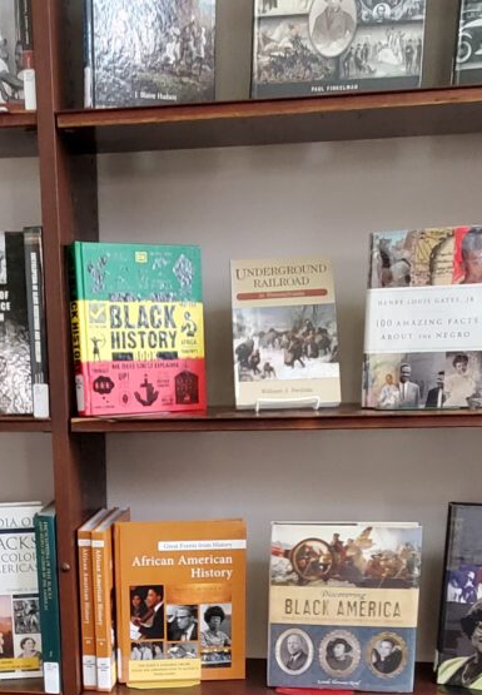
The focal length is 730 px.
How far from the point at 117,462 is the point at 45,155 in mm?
603

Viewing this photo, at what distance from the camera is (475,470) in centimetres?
144

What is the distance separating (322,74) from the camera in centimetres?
122

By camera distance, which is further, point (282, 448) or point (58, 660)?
point (282, 448)

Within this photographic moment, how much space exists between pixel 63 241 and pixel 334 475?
69cm

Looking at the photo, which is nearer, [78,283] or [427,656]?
[78,283]

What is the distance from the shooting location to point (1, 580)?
1.25 metres

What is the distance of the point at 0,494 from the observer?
1466mm

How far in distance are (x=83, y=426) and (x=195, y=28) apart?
2.19ft

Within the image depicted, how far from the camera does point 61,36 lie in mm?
1255

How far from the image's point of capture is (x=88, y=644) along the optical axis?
120 cm

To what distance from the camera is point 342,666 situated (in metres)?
1.23

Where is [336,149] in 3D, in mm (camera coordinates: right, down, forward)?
(171, -358, 1448)

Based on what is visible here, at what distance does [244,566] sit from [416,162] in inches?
31.8

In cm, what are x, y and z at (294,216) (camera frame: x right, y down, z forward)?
(10, -24, 146)

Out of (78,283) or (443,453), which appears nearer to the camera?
(78,283)

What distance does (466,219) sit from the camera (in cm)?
145

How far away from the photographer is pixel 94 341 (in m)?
1.19

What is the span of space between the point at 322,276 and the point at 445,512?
538mm

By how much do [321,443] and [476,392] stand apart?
1.14 feet

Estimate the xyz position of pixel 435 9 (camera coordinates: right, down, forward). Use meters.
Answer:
(0.34, -0.59, 1.44)
